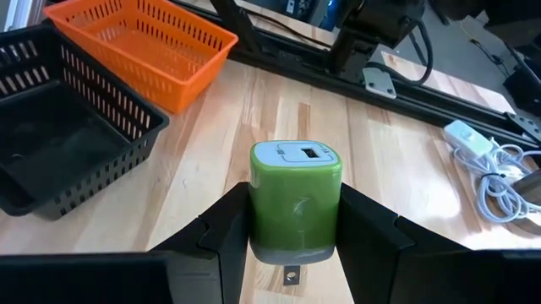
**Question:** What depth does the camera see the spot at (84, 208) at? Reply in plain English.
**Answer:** Somewhere near 0.212 m.

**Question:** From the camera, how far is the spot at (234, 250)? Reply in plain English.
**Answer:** Close to 0.076 m.

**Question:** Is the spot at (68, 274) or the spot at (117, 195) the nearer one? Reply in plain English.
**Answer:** Pretty sure it's the spot at (68, 274).

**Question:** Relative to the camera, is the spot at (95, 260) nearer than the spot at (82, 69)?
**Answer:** yes

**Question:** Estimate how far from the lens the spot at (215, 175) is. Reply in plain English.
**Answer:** 0.263 m, roughly.

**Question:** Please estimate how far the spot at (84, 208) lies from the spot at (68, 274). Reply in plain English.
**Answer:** roughly 0.214 m

